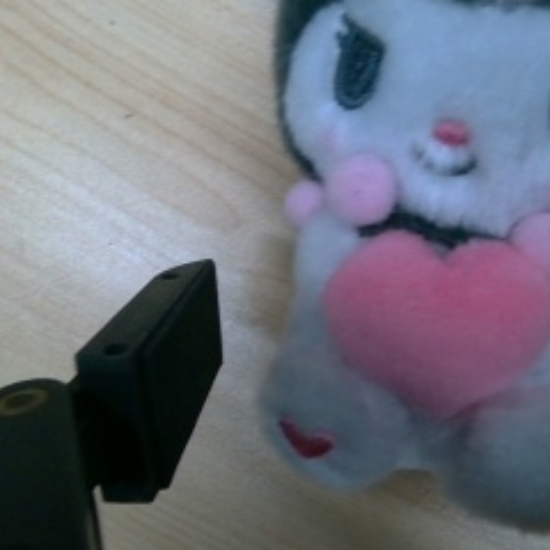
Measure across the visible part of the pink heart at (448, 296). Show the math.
True size ≈ 3.0 cm
Opposite edges: (390, 385), (486, 240)
Apparent size = √((486 − 390)² + (385 − 240)²) = 174 px
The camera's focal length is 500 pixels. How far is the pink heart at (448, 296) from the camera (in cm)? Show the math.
Depth = focal length × true size ÷ apparent size = 500 × 3.0 ÷ 174 = 8.6 cm
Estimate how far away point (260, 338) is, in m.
0.120
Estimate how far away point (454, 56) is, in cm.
7.9
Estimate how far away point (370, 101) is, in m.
0.085
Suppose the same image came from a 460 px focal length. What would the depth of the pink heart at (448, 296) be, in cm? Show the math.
Depth = focal length × true size ÷ apparent size = 460 × 3.0 ÷ 174 = 7.9 cm
